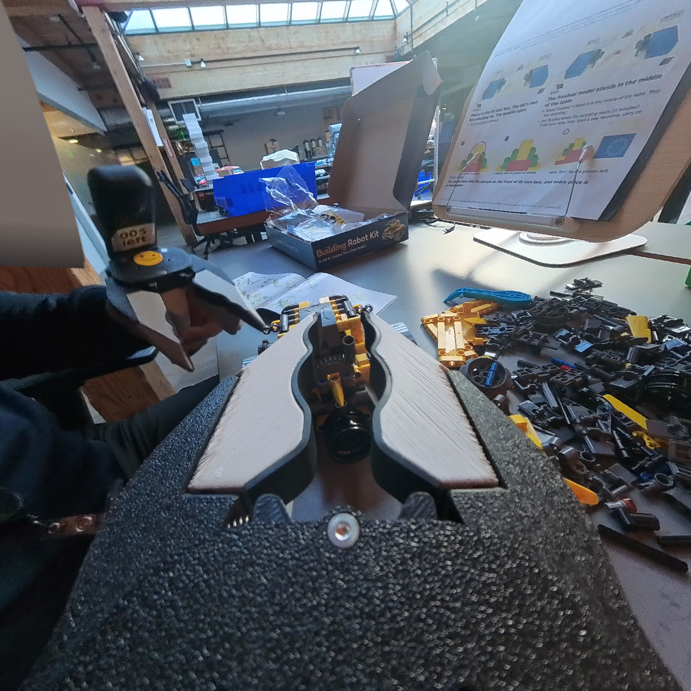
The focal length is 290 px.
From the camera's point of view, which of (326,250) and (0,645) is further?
(326,250)

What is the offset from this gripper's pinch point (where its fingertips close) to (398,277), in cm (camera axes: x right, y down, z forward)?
(8.8, -10.0, 33.0)

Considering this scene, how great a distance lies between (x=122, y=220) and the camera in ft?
0.87

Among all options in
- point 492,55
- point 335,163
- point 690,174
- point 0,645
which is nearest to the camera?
point 0,645

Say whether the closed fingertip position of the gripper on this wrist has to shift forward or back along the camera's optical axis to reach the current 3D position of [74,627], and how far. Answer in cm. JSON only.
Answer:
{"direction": "back", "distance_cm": 10.9}

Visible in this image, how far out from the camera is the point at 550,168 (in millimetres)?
384

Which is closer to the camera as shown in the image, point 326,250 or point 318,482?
point 318,482

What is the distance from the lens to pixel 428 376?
3.72 inches

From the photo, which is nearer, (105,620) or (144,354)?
(105,620)

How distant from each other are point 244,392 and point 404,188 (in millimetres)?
608

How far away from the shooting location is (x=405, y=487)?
0.07 m

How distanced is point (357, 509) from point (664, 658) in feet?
0.44

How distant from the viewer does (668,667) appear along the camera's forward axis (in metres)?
0.11

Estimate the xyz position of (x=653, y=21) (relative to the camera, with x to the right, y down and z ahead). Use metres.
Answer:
(0.330, -0.348, 0.311)

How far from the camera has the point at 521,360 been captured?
26.8 centimetres

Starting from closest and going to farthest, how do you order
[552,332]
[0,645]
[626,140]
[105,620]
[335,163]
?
[105,620] < [0,645] < [552,332] < [626,140] < [335,163]

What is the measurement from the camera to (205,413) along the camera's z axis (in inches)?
3.18

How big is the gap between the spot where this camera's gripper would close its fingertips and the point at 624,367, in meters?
0.23

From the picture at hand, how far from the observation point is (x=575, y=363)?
0.796ft

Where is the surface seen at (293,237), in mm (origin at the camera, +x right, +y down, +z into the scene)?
(-106, -220, 593)

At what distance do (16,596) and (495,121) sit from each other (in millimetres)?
733

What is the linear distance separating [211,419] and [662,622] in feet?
0.65

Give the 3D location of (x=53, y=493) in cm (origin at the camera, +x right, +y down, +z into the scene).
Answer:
(-24.4, 12.4, 24.2)

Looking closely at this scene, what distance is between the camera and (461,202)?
49.5cm

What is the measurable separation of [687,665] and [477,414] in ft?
0.47

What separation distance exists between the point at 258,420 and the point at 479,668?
6.2 cm

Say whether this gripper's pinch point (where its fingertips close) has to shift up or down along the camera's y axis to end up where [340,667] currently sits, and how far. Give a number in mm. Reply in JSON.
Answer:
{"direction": "down", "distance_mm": 56}
